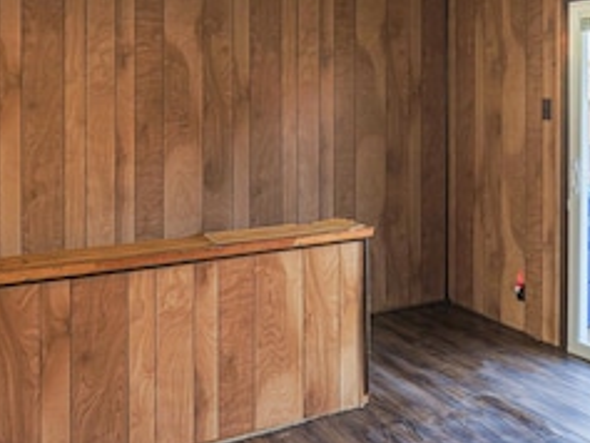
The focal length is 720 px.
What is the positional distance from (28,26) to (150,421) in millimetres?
2293

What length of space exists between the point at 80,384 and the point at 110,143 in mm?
1609

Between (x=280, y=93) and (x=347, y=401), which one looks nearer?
(x=347, y=401)

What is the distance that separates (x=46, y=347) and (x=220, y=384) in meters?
0.80

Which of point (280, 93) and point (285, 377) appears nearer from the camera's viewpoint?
point (285, 377)

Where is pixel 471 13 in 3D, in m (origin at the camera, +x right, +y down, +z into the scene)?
(1.31, -1.54, 5.05)

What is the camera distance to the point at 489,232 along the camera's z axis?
16.9 ft

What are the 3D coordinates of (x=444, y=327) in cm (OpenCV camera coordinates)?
(108, 73, 515)

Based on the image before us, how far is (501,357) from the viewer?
14.9 ft

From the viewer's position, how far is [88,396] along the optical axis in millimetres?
3490

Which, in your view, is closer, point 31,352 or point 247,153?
point 31,352

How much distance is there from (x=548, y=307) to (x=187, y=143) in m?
2.57

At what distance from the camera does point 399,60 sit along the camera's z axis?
5.27 metres

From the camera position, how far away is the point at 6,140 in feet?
14.3

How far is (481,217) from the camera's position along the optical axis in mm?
5225

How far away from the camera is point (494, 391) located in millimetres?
4050

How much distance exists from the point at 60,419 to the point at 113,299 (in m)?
0.52

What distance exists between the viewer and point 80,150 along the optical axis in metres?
4.51

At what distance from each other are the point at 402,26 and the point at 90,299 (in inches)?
119

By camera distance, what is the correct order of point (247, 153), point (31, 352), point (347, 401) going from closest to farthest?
point (31, 352) < point (347, 401) < point (247, 153)

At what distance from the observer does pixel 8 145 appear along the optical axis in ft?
14.3

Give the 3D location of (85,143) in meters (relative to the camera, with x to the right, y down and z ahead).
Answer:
(-1.19, -0.49, 4.52)

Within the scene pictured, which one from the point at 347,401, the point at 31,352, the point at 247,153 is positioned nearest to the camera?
the point at 31,352
